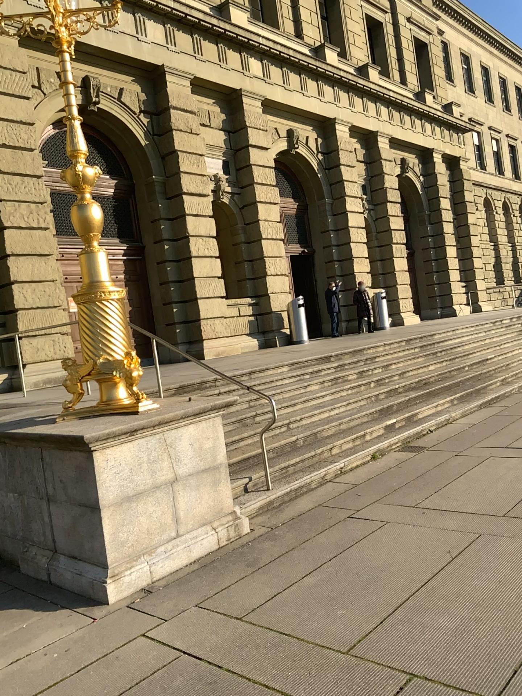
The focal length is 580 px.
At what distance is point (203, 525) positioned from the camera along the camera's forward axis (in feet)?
15.0

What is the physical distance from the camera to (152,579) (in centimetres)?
411

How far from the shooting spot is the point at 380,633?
2.94 m

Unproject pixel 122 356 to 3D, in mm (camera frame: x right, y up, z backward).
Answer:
(-1095, -126, -4617)

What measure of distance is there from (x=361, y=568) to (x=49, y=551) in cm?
237

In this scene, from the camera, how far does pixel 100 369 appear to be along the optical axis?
15.2 ft

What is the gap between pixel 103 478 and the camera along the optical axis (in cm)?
394

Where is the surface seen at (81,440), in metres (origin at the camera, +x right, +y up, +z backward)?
(-1.23, -0.69, -4.01)

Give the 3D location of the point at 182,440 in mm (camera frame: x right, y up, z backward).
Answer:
(-596, -769, -4453)

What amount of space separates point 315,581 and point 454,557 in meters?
0.91

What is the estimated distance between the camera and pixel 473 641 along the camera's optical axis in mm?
2766

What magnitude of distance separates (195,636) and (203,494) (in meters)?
1.45

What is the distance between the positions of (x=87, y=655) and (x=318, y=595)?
1.34 meters

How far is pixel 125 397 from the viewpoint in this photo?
463 centimetres

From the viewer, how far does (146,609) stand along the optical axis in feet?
12.0

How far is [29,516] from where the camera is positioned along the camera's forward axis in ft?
14.8
